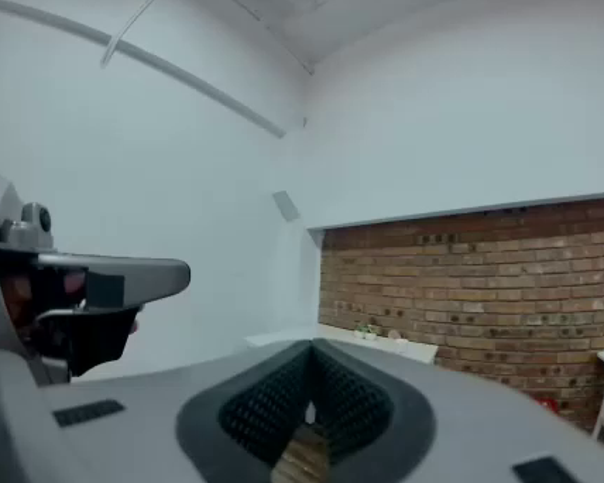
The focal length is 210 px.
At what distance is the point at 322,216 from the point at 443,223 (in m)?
0.738

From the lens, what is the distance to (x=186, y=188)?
1.049 metres

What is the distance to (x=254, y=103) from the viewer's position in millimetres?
1338

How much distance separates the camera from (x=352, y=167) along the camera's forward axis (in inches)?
50.79

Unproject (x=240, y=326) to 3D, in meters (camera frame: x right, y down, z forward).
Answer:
(-0.368, 0.512, 1.205)

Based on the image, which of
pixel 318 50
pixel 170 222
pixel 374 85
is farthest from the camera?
pixel 318 50

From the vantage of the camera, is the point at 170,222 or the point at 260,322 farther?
the point at 260,322

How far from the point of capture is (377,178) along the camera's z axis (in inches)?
45.42

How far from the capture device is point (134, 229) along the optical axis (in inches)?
33.80

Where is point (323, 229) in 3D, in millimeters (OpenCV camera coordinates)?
(163, -89, 1564)

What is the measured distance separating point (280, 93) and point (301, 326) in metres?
1.786

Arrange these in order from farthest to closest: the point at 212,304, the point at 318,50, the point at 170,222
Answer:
1. the point at 318,50
2. the point at 212,304
3. the point at 170,222

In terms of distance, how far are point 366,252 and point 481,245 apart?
2.155 feet

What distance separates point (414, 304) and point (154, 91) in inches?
73.72

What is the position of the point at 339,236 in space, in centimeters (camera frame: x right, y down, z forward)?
(26.1, -3.4, 146.3)

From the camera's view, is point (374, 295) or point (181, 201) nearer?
point (181, 201)

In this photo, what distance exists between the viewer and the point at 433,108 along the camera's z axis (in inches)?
37.50

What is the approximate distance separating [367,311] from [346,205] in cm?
66.1

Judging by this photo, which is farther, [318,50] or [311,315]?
[318,50]

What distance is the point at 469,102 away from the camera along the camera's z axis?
0.814 metres

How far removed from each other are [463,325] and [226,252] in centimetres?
131.8

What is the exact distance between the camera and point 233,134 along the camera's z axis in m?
1.262

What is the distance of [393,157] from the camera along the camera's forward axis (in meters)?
1.100
